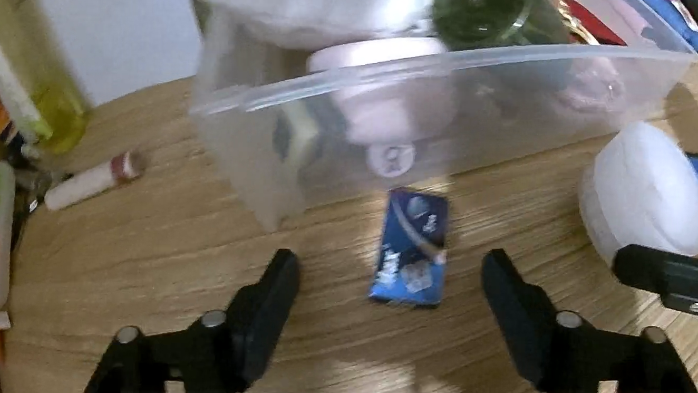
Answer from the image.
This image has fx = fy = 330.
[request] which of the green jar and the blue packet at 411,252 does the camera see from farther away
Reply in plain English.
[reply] That's the blue packet.
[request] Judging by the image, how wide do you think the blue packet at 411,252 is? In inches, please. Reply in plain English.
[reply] Just about 1.0 inches.
